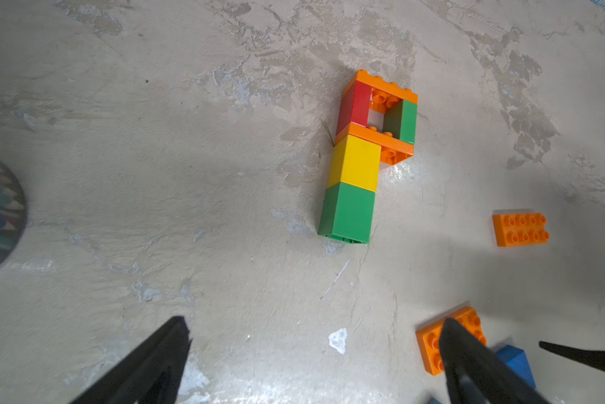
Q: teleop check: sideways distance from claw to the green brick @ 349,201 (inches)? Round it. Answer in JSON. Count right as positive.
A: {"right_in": 1}
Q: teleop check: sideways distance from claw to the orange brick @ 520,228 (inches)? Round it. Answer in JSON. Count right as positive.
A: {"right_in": 9}
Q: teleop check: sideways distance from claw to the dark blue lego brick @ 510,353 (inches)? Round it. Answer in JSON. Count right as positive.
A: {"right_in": 7}
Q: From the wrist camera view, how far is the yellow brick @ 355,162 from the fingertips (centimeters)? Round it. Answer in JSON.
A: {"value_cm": 14}
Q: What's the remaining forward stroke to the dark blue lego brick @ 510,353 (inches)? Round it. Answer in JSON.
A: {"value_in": 4}
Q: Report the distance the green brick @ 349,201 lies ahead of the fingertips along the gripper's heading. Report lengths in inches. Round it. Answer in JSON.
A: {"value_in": 4}
